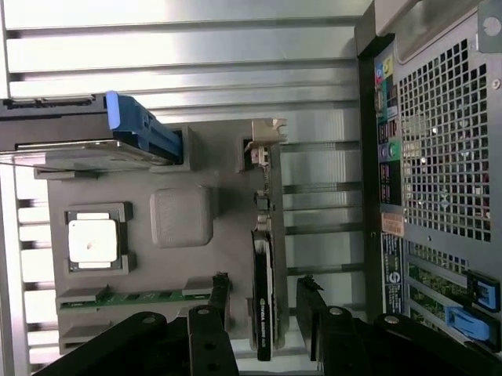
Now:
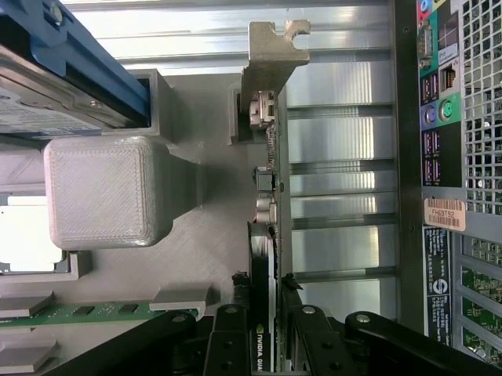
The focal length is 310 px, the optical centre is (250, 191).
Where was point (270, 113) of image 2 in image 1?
[265, 160]
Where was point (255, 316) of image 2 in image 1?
[258, 293]
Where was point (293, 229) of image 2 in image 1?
[286, 234]
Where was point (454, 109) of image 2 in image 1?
[396, 150]
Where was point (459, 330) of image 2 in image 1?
[407, 310]
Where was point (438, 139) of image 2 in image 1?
[388, 170]
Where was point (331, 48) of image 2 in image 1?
[314, 99]
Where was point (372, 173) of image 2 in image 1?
[344, 192]
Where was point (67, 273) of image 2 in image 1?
[119, 269]
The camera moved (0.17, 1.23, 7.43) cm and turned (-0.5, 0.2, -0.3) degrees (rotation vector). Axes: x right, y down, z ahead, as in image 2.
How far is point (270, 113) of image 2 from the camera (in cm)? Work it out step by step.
Same point in image 1: (265, 160)
Lens distortion: small
Without the rotation = (265, 160) rotated by (0.5, -0.2, 0.3) degrees = (264, 157)
Disparity in y = 157 - 113 = 44 px
Pixels from centre = 157 - 191 = -34 px
Depth = (focal length * move down - pixels from centre * move ahead) / disparity = (310 * 1.23 - (-34) * 7.43) / 44 = (381.3 - (-252.62)) / 44 = 633.92 / 44 = 14.4 cm
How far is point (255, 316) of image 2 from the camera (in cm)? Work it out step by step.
Same point in image 1: (258, 293)
Lens distortion: small
Without the rotation = (258, 293) rotated by (0.5, -0.2, 0.3) degrees = (256, 290)
Disparity in y = 290 - 316 = -26 px
Pixels from centre = 290 - 191 = 99 px
Depth = (focal length * move down - pixels from centre * move ahead) / disparity = (310 * 1.23 - 99 * 7.43) / (-26) = (381.3 - 735.57) / (-26) = -354.27 / (-26) = 13.6 cm
